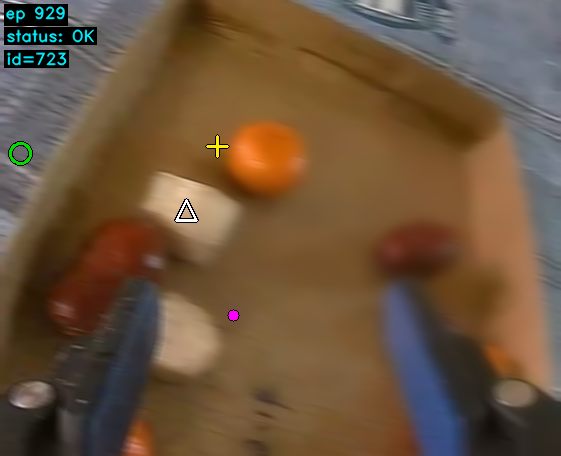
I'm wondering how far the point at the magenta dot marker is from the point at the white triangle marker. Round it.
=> About 0.04 m.
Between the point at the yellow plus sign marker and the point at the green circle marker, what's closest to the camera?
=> The point at the green circle marker.
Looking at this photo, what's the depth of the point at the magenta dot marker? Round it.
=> About 0.20 m.
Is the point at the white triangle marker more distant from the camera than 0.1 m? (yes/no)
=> Yes.
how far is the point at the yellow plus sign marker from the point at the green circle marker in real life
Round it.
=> About 0.09 m.
